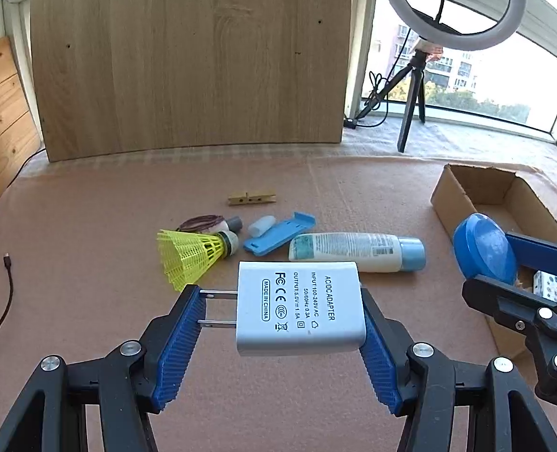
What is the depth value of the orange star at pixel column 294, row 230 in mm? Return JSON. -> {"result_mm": null}
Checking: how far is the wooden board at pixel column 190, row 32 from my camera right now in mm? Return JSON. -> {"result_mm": 353}
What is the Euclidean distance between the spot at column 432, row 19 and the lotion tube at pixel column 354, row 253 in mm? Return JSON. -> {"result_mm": 443}
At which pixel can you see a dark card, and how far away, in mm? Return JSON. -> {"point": null, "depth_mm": null}
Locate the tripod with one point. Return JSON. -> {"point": [415, 84]}
